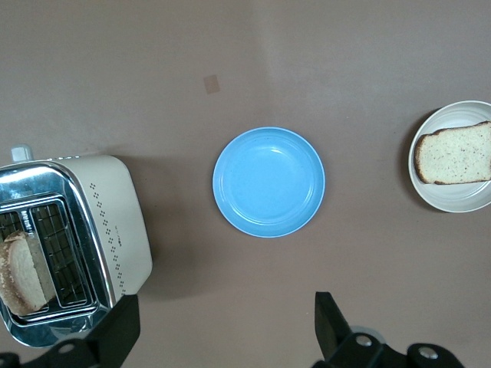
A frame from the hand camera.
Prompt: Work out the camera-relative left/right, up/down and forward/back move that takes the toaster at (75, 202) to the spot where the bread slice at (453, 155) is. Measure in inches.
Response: 22.9 inches right, 3.0 inches up, 6.2 inches forward

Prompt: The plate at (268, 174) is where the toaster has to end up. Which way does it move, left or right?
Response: right

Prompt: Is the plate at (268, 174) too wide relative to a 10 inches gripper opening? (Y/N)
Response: N

